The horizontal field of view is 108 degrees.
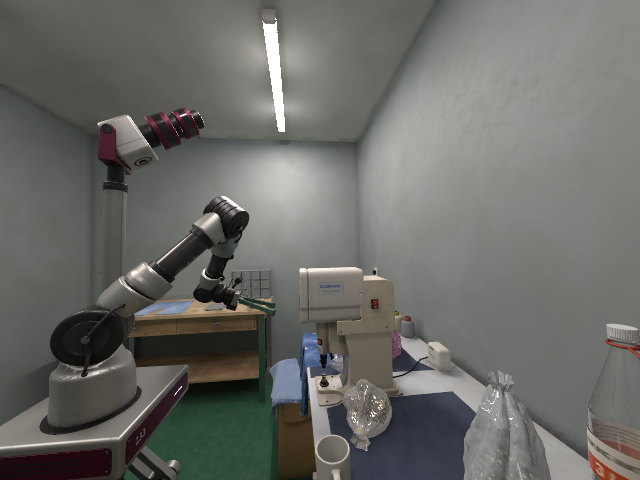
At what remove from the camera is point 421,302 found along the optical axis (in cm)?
143.4

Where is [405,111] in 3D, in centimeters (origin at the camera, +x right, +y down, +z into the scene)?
(58.6, -88.1, 159.1)

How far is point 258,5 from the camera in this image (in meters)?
1.21

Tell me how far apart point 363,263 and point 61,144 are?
3171 millimetres

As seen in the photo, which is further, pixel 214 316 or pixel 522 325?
pixel 214 316

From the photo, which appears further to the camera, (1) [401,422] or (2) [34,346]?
(2) [34,346]

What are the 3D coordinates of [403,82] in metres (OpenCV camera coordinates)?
(0.580, -1.094, 1.611)

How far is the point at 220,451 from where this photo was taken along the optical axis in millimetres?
1530

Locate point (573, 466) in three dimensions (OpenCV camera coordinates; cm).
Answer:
(64.2, 57.4, 58.8)

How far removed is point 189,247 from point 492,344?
3.761 ft

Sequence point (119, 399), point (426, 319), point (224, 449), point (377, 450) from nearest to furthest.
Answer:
point (119, 399), point (377, 450), point (426, 319), point (224, 449)

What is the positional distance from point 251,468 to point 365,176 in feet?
8.24

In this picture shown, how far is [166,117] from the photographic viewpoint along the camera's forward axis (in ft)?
2.38

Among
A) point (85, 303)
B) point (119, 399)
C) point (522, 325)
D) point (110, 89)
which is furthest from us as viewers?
point (85, 303)

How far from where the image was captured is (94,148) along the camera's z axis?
2498 mm

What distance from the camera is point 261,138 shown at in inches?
105.16

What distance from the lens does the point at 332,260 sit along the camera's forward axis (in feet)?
8.96

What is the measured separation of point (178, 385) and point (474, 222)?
1226 mm

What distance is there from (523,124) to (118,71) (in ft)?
7.89

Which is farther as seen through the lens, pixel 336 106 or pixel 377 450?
pixel 336 106

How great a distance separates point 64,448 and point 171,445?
1624 millimetres

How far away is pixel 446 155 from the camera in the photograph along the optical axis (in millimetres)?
1174

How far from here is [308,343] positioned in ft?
4.47
